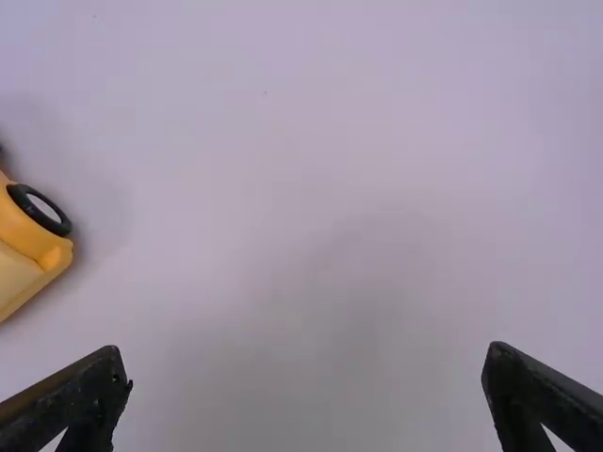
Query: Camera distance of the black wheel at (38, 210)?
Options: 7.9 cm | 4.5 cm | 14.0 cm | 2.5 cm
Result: 14.0 cm
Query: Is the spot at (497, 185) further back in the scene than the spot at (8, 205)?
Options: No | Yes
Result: Yes
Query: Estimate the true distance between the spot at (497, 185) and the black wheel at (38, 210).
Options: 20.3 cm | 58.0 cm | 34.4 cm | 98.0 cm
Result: 20.3 cm
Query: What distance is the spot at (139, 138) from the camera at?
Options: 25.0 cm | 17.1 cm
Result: 17.1 cm
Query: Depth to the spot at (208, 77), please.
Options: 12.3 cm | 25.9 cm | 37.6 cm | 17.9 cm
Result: 17.9 cm
